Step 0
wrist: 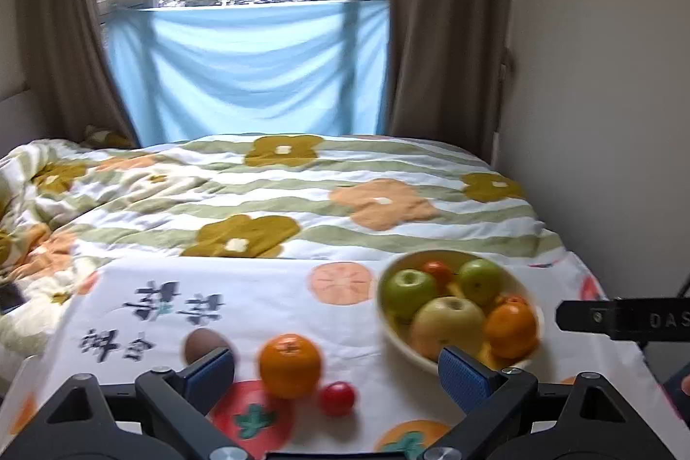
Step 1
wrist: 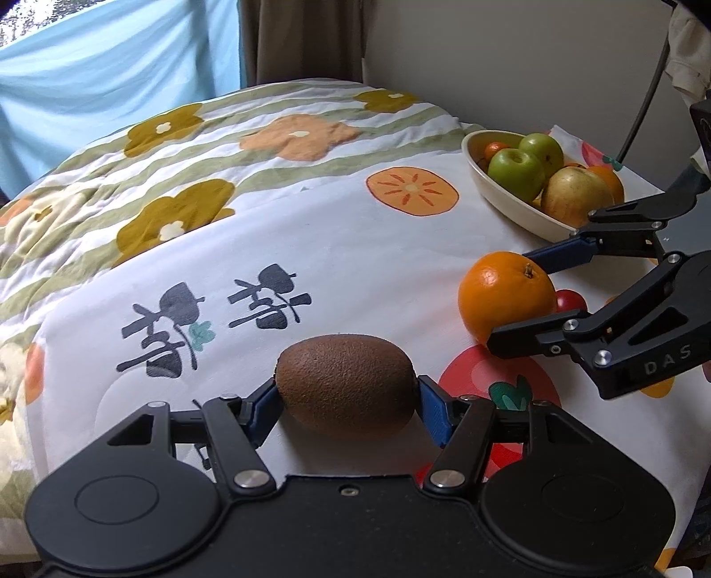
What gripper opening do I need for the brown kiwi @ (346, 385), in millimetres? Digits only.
58

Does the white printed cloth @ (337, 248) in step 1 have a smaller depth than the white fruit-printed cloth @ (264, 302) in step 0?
Yes.

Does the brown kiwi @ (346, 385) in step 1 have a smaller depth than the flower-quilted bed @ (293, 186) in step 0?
Yes.

